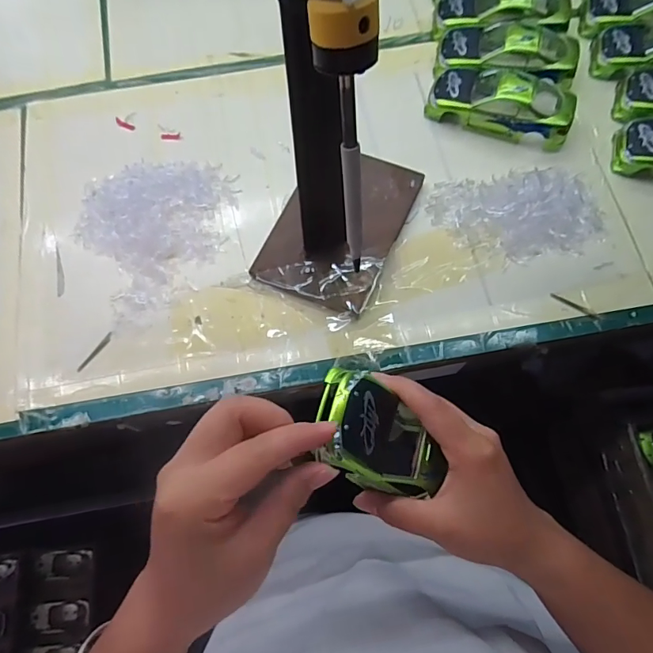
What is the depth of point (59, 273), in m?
0.39
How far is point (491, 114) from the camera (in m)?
0.39
